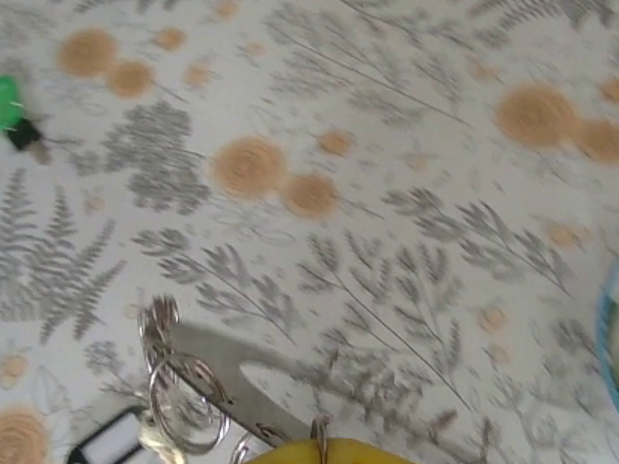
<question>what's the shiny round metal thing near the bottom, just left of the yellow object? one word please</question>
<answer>ring</answer>
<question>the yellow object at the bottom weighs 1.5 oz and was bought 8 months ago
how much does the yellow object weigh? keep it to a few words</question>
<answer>1.5 oz</answer>
<question>What's the distance from my viewpoint to the point near (5, 106)?</question>
<answer>37.2 centimetres</answer>
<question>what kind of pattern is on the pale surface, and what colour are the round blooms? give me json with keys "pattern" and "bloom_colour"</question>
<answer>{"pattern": "floral", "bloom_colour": "orange"}</answer>
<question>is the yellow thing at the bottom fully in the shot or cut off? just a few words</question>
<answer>cut off by the bottom edge</answer>
